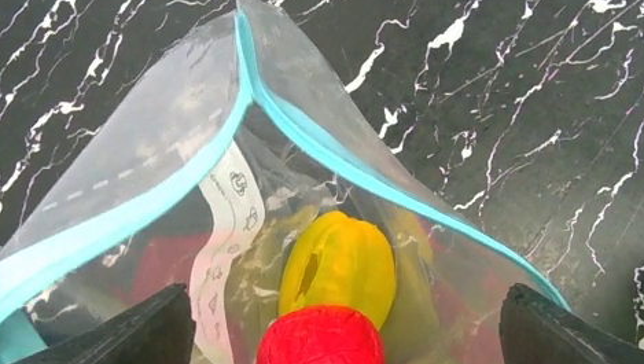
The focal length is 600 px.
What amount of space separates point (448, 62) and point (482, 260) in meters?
0.137

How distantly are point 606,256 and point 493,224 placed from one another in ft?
0.228

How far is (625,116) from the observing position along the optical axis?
36.7 cm

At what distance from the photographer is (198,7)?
1.544 ft

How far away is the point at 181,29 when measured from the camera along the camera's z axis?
1.542ft

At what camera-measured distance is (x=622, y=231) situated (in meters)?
0.351

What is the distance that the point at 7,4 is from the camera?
52.3 centimetres

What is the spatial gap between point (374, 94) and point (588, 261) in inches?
7.01

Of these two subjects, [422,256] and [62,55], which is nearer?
[422,256]

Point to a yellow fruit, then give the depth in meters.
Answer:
[337,269], 0.310 meters

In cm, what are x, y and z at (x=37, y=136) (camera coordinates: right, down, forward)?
(-22.4, -3.5, 48.3)

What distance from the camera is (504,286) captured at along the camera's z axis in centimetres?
36.1

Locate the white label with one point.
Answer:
[228, 235]

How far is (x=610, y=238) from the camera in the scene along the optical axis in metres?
0.352

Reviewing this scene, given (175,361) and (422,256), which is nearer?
(175,361)

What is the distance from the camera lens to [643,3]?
0.381 meters

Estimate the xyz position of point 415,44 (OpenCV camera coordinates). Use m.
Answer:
(0.065, -0.095, 0.416)

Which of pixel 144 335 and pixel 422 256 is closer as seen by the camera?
pixel 144 335

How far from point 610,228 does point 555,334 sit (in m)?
0.280
